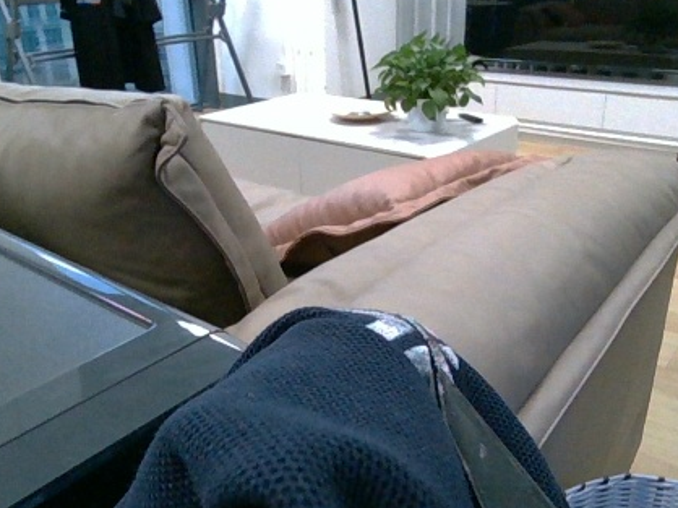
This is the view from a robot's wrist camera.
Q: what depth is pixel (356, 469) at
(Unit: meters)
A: Around 0.060 meters.
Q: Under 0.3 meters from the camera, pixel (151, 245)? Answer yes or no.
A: No.
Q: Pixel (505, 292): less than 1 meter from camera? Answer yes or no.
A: Yes.
